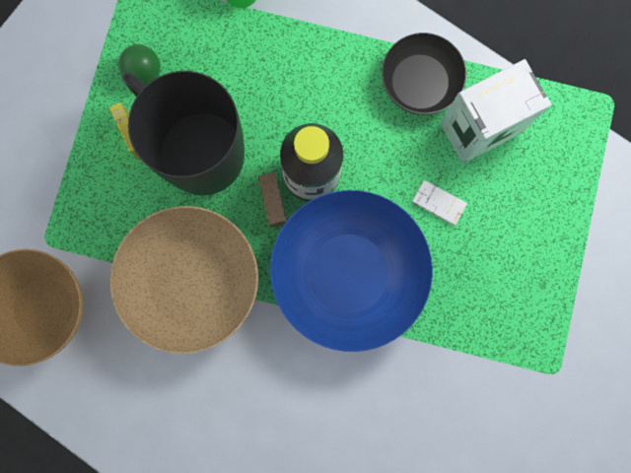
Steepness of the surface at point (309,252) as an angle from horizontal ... 33 deg
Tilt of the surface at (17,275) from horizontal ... 56 deg
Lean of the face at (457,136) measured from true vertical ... 0 deg
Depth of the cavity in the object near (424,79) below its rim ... 24 millimeters
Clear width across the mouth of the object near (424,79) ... 84 millimeters
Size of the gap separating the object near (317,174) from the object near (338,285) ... 4 millimeters
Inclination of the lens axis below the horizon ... 82 deg
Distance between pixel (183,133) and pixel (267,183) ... 107 millimeters
